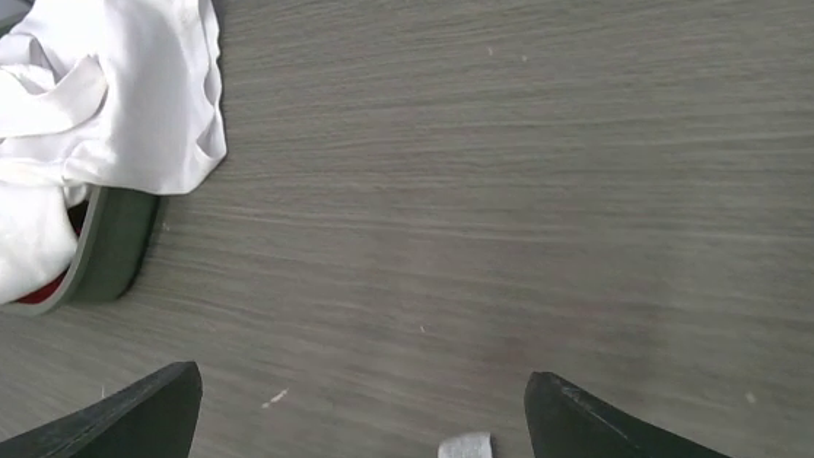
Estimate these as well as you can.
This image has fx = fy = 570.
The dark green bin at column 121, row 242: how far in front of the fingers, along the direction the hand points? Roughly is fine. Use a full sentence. The approach depth from the fingertips to the dark green bin at column 121, row 242 is about 232 millimetres.
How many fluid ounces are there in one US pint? 16 fluid ounces
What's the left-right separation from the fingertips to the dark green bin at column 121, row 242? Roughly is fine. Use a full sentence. The arm's lateral step to align the jaws with the dark green bin at column 121, row 242 is 185 millimetres left.
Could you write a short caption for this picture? A gripper hovers over a grey wood-grain surface beside a bin with white cloth draped over it.
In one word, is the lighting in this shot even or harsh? Even
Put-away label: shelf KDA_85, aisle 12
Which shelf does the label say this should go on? Shelf KDA_85
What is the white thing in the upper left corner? It is a piece of white cloth.
